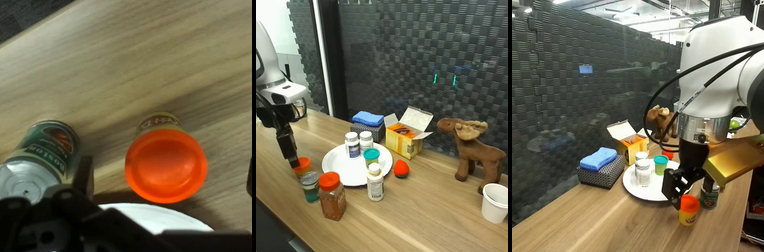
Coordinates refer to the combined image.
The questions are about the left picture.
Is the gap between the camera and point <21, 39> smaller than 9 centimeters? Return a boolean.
False
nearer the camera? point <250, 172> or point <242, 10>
Point <250, 172>.
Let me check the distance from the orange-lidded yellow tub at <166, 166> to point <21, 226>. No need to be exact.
11 centimeters.
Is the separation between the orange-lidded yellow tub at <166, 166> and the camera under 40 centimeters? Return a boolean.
True
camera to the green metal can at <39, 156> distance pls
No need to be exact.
18 centimeters.
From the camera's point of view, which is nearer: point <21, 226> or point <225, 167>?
Point <21, 226>.
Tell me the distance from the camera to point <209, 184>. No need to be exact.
25 centimeters.
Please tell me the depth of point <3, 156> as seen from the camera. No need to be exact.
25 centimeters.
